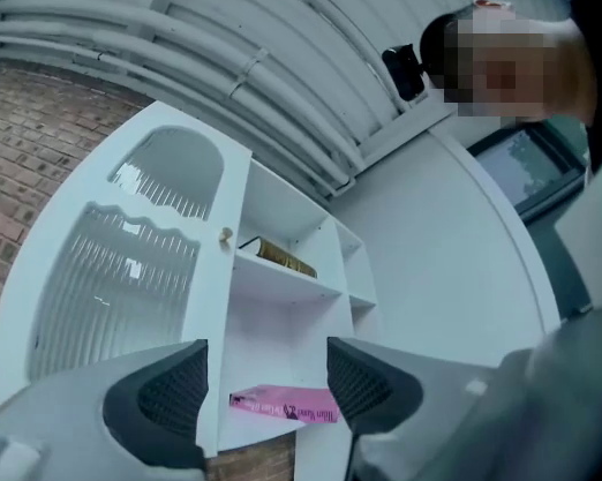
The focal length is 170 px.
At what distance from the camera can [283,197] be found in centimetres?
61.9

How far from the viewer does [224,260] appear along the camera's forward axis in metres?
0.264

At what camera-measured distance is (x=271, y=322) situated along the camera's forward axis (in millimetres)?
568

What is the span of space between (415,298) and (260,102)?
4.544 ft

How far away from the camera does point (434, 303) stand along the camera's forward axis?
81.2 centimetres

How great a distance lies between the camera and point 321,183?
1342 millimetres

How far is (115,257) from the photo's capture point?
0.892ft

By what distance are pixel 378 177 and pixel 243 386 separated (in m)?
1.598

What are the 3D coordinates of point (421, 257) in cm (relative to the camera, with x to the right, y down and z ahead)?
(72.0, 9.2, 95.7)

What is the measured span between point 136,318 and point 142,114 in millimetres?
470

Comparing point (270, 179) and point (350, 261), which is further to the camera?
point (350, 261)

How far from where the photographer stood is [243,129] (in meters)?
1.013

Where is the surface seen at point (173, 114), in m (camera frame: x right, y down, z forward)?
(-0.296, -0.318, 0.310)

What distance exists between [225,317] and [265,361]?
0.381 m

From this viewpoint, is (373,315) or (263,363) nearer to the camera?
(263,363)

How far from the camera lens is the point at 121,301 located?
26.0 cm

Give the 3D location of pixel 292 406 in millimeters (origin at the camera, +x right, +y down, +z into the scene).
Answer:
(-5, 325, 259)

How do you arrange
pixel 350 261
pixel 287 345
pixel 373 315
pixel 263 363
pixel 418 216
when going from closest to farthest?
pixel 263 363
pixel 287 345
pixel 373 315
pixel 350 261
pixel 418 216

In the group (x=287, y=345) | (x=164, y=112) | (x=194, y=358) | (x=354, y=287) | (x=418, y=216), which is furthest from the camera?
(x=418, y=216)

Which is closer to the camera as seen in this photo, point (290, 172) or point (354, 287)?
point (354, 287)

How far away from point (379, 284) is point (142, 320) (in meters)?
1.188

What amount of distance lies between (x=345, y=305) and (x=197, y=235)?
1.536 ft

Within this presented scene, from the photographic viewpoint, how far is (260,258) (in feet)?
1.131
